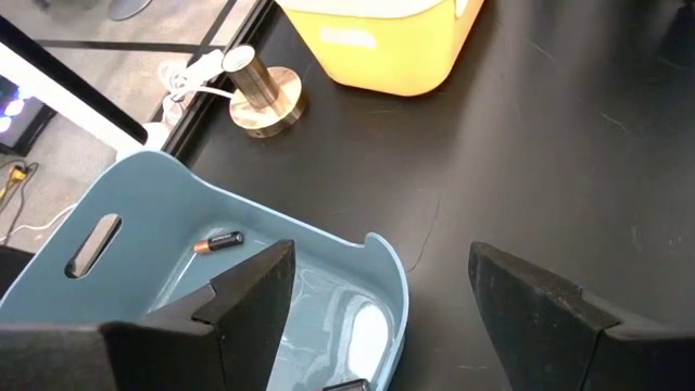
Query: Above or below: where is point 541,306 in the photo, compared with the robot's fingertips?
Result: below
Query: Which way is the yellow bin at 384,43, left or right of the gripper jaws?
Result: right
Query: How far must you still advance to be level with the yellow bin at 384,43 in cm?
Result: 29.2cm
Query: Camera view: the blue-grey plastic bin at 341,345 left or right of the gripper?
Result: left
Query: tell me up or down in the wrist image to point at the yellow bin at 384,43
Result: up
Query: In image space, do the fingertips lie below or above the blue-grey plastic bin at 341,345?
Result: above
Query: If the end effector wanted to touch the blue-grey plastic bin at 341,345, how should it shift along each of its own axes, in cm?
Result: 1.9cm left / 16.9cm down / 14.7cm forward
